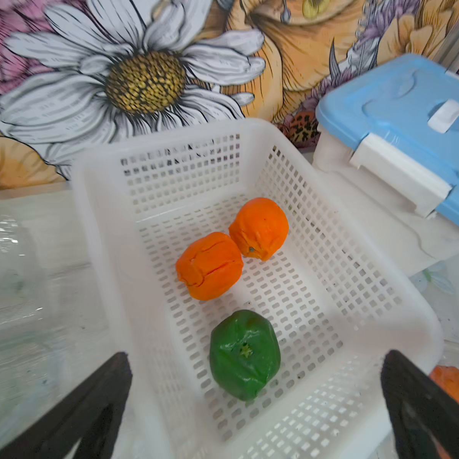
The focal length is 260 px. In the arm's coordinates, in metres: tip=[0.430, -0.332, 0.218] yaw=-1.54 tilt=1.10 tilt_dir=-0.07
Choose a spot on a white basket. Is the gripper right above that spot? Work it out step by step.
White basket: pixel (164, 188)
Where the gripper would land: (219, 401)
Gap right in the image ~ -0.097 m
Gap up in the image ~ 0.226 m
Image right, in the arm's axes = (cos(yaw), sin(yaw)) = (cos(-1.54), sin(-1.54)) = (0.031, -1.000)
Image up, in the arm's axes = (-sin(yaw), cos(yaw)) = (1.000, 0.031)
Move = gap right * image right + gap up * image up = -0.097 * (0.031, -1.000) + 0.226 * (1.000, 0.031) = (0.223, 0.104) m
New position = tip + move = (0.430, -0.332) + (0.223, 0.104) = (0.653, -0.228) m
Distance to move = sqrt(0.223**2 + 0.104**2) = 0.246 m
Lined up (within 0.02 m)? 0.246 >= 0.02, so no
